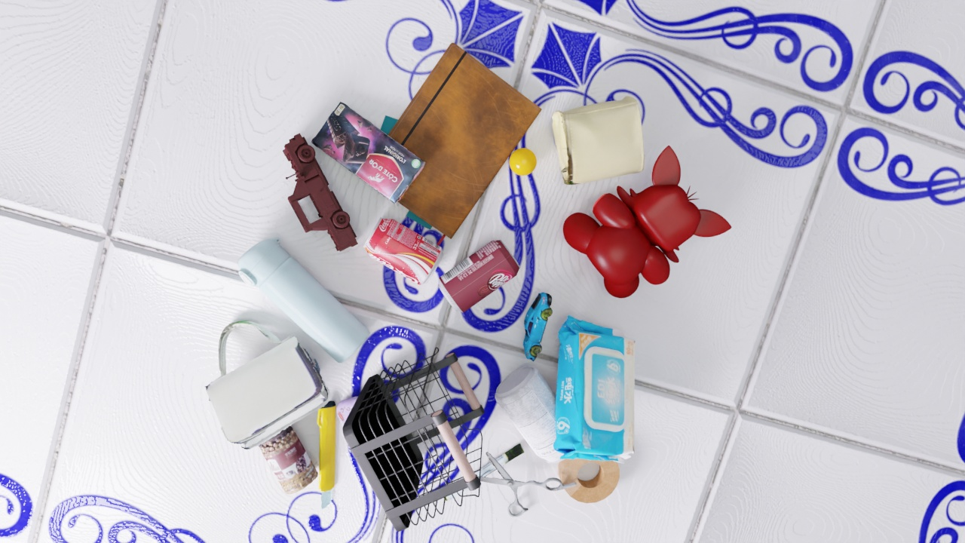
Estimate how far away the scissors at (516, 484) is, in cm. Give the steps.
Edges: (486, 454), (574, 486)
True size across the view ≈ 14.6 cm
Size in pixels = √((574 − 486)² + (486 − 454)²) = 94 px
Focal length ≈ 690 px
Depth = focal length × true size / size in pixels = 690 × 14.6 / 94 = 107.2 cm
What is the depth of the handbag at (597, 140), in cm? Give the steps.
Edges: (556, 149), (642, 132)
True size across the view ≈ 12.7 cm
Size in pixels = √((642 − 556)² + (149 − 132)²) = 88 px
Depth = focal length × true size / size in pixels = 690 × 12.7 / 88 = 99.6 cm
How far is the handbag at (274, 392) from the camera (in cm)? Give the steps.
Edges: (231, 323), (284, 429)
True size across the view ≈ 17.2 cm
Size in pixels = √((284 − 231)² + (429 − 323)²) = 119 px
Depth = focal length × true size / size in pixels = 690 × 17.2 / 119 = 99.7 cm
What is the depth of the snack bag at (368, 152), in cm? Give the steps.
Edges: (326, 121), (412, 182)
True size across the view ≈ 15.0 cm
Size in pixels = √((412 − 326)² + (182 − 121)²) = 105 px
Depth = focal length × true size / size in pixels = 690 × 15.0 / 105 = 98.6 cm
